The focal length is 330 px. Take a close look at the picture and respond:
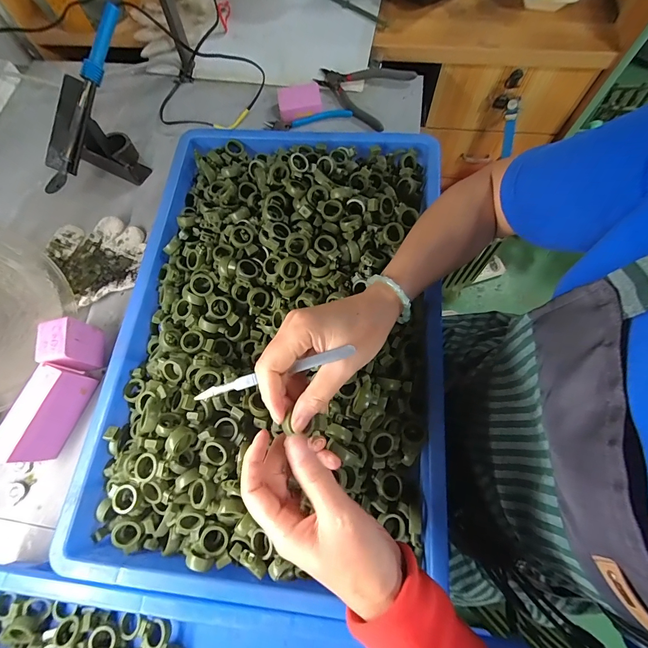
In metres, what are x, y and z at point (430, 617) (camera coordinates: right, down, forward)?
(0.071, 0.196, 0.223)

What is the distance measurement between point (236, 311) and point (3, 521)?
1.251ft

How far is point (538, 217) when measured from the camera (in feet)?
1.01

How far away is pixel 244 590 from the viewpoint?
0.30m

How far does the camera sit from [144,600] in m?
0.30

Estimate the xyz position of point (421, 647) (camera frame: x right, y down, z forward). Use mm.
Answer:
(62, 205, 211)

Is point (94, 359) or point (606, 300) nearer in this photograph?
point (606, 300)

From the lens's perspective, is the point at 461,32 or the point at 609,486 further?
the point at 461,32

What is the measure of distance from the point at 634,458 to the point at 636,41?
0.76 metres

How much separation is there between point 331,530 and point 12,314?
511mm

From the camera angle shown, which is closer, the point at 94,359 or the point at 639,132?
the point at 639,132

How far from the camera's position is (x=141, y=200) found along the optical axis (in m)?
0.56

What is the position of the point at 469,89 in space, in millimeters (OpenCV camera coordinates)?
(310, -500, 714)

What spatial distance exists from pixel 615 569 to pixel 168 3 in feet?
2.98

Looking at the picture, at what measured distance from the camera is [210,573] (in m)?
0.31

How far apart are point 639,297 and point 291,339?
23.1 centimetres

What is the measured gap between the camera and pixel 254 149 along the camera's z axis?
0.50 meters

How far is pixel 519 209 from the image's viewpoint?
31.6cm

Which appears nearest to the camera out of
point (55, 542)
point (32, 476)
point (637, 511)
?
point (637, 511)

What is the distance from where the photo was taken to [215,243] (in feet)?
1.42

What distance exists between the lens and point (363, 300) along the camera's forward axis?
281mm

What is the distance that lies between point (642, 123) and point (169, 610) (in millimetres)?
547

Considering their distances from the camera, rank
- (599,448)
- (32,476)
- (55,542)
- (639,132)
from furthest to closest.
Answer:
1. (32,476)
2. (55,542)
3. (639,132)
4. (599,448)
